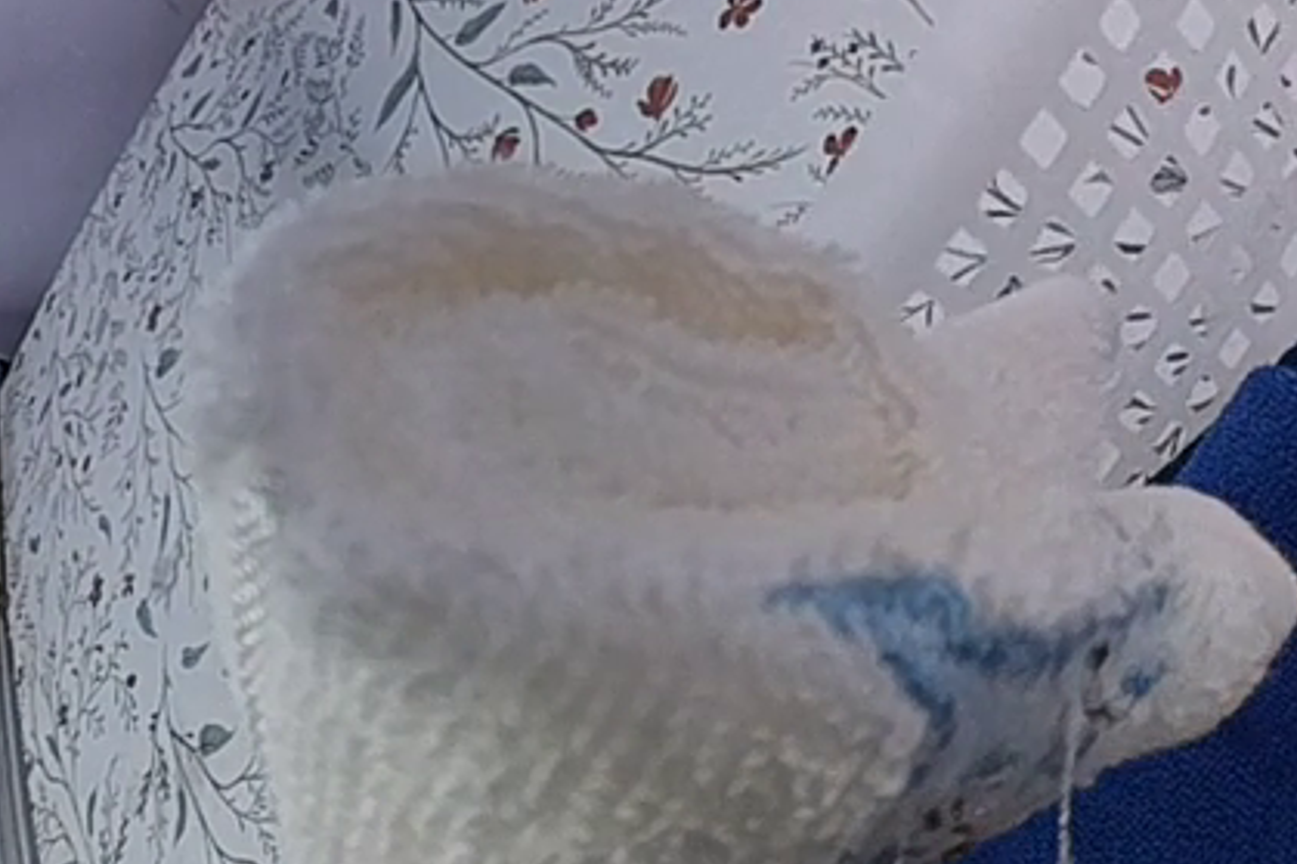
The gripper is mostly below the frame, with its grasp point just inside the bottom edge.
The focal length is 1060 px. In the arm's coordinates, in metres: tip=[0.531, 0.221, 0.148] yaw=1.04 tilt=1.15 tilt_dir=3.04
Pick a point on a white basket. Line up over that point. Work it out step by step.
White basket: pixel (1221, 94)
Spot straight below the gripper: (1023, 796)
Error right in the image ≈ 0.079 m
Error up in the image ≈ 0.092 m
Image right, in the arm's axes = (cos(yaw), sin(yaw)) = (cos(1.04), sin(1.04)) = (0.506, 0.862)
Image up, in the arm's axes = (-sin(yaw), cos(yaw)) = (-0.862, 0.506)
Move = error right × image right + error up × image up = 0.079 × (0.506, 0.862) + 0.092 × (-0.862, 0.506) = (-0.039, 0.115) m
New position = tip + move = (0.531, 0.221) + (-0.039, 0.115) = (0.492, 0.336) m
Length of the move = √((-0.039)² + 0.115²) = 0.121 m
Lined up already (within 0.02 m)? 0.121 ≥ 0.02, so no
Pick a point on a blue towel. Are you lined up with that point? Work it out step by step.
Blue towel: pixel (1242, 853)
Spot straight below the gripper: (1023, 796)
Error right in the image ≈ 0.051 m
Error up in the image ≈ -0.015 m
Image right, in the arm's axes = (cos(yaw), sin(yaw)) = (cos(1.04), sin(1.04)) = (0.506, 0.862)
Image up, in the arm's axes = (-sin(yaw), cos(yaw)) = (-0.862, 0.506)
Move = error right × image right + error up × image up = 0.051 × (0.506, 0.862) + (-0.015) × (-0.862, 0.506) = (0.039, 0.036) m
New position = tip + move = (0.531, 0.221) + (0.039, 0.036) = (0.570, 0.257) m
Length of the move = √(0.039² + 0.036²) = 0.053 m
Lined up (within 0.02 m)? 0.053 ≥ 0.02, so no
